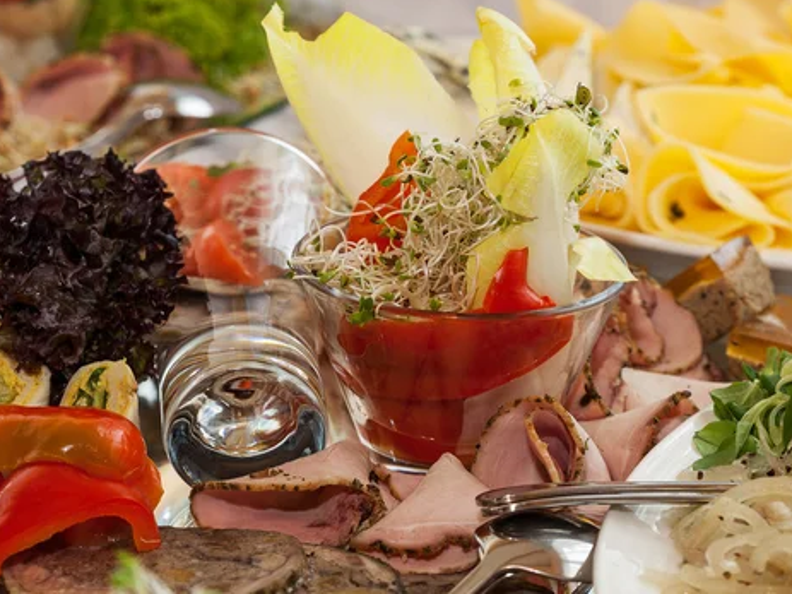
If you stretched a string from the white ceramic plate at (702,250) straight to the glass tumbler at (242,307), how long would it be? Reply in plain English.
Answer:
Measured in 3D, the distance from the white ceramic plate at (702,250) to the glass tumbler at (242,307) is 19.2cm.
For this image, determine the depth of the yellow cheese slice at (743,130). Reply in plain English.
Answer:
From the viewpoint of this photo, the yellow cheese slice at (743,130) is 77.8cm away.
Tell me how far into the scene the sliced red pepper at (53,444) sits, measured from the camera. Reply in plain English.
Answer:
The sliced red pepper at (53,444) lies at roughly 51.6cm from the camera.
